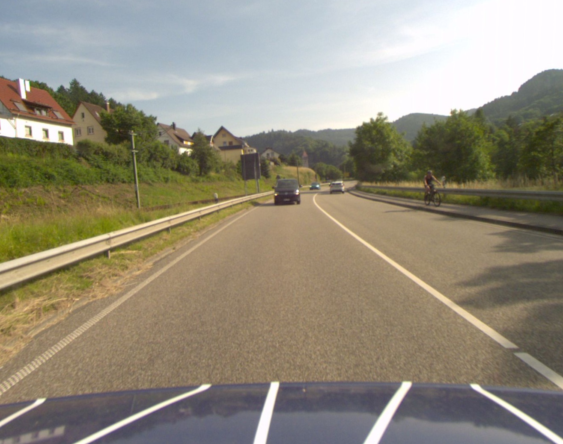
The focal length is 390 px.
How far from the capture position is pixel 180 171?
57.3 meters

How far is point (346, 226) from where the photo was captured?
1440 centimetres

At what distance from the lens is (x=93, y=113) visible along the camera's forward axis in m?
63.2

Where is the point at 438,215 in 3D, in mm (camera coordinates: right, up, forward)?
(6902, 340, 17385)

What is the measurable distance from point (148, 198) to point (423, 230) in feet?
113

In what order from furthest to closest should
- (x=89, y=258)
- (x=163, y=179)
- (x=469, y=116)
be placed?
(x=469, y=116), (x=163, y=179), (x=89, y=258)

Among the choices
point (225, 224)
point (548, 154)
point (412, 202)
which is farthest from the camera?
point (548, 154)

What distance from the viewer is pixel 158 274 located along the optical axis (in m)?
7.69

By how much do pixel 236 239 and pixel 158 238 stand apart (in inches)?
95.8

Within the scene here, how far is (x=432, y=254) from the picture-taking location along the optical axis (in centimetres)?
882

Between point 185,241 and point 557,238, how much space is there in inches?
388

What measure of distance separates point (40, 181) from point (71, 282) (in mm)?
31277

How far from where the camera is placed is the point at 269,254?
9322 mm

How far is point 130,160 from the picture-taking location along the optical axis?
4537 centimetres

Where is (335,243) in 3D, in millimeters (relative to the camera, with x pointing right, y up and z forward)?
(1433, -549, 10639)

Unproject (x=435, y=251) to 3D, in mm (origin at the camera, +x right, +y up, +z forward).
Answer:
(3447, -640, 8944)

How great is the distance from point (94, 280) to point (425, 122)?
71237 mm

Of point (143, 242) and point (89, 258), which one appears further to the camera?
point (143, 242)

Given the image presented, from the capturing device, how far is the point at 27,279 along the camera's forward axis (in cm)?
509

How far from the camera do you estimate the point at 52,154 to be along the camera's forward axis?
36.9 m

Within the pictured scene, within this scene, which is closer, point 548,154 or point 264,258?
point 264,258

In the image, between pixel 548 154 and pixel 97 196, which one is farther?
pixel 548 154

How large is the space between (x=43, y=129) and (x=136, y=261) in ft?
174
